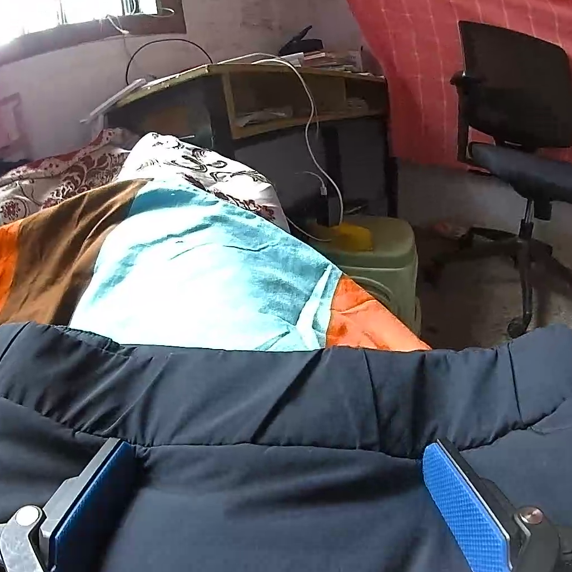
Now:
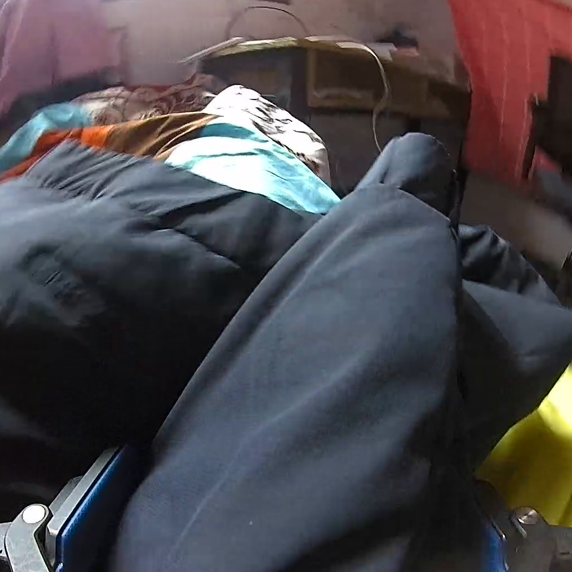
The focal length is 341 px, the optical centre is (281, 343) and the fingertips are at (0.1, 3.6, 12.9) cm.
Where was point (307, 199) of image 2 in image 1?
[289, 270]
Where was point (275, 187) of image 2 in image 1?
[250, 268]
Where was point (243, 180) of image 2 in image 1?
[208, 269]
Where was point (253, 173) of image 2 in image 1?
[216, 255]
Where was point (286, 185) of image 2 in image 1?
[260, 260]
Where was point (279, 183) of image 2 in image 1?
[252, 259]
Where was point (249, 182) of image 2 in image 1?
[215, 269]
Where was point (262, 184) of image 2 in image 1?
[233, 269]
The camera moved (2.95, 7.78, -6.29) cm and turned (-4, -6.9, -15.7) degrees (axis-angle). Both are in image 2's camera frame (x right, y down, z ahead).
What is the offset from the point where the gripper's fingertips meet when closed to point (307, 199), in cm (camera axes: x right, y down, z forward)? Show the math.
In image 1: (289, 270)
Lens distortion: too large to triangulate
Estimated depth ≈ 32.2 cm
Right of the camera ≈ 2.7 cm
Down from the camera ≈ -14.5 cm
Offset = (right, down, depth) - fingertips = (2.7, -14.5, 32.2) - (0.1, 3.6, 12.9) = (2.6, -18.1, 19.3) cm
Between the fingers? no
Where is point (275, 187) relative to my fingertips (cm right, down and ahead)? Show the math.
In image 1: (250, 268)
Lens distortion: too large to triangulate
Estimated depth ≈ 30.1 cm
Right of the camera ≈ -0.5 cm
Down from the camera ≈ -14.9 cm
Offset = (right, down, depth) - fingertips = (-0.5, -14.9, 30.1) - (0.1, 3.6, 12.9) = (-0.6, -18.5, 17.2) cm
Between the fingers? no
